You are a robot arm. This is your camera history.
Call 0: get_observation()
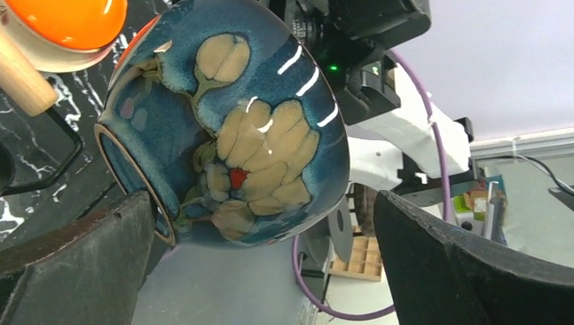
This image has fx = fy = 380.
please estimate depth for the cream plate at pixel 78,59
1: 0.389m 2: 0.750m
1
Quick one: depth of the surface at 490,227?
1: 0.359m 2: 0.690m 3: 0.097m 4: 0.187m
2
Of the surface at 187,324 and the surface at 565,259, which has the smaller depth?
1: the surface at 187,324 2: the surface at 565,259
1
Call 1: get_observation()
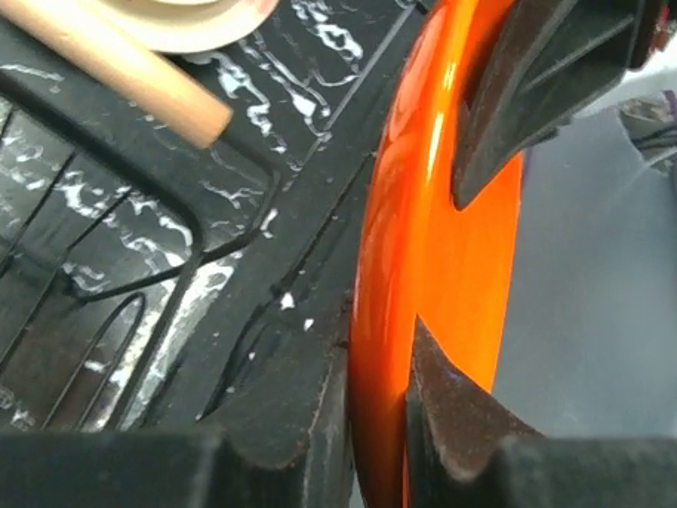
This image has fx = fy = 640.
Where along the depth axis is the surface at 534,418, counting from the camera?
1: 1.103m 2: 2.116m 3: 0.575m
3
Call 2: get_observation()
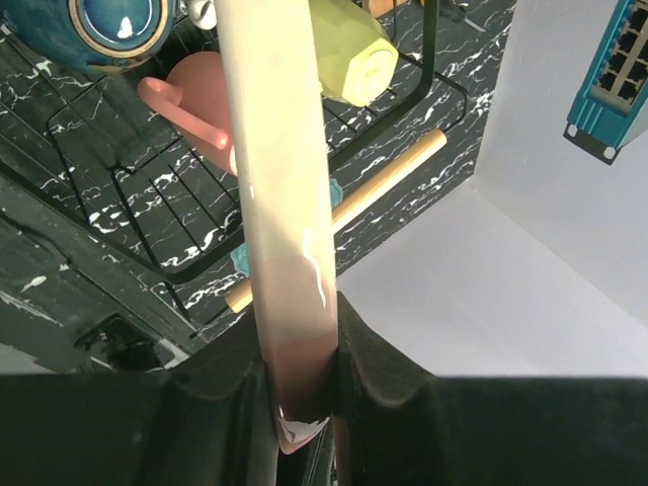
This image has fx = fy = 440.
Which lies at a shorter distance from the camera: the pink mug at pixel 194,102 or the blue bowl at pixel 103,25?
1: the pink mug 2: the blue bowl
2
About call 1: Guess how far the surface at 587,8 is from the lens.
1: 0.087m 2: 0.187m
2
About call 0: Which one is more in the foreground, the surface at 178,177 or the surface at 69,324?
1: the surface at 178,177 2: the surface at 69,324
2
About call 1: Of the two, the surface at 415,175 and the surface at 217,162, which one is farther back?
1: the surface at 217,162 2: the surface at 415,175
1
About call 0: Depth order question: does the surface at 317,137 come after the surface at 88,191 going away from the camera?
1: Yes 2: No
2
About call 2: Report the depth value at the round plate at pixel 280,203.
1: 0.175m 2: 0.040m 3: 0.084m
3
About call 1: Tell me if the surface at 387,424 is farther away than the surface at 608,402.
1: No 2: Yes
1
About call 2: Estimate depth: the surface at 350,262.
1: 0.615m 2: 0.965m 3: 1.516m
2
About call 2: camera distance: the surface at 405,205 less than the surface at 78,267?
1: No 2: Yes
1
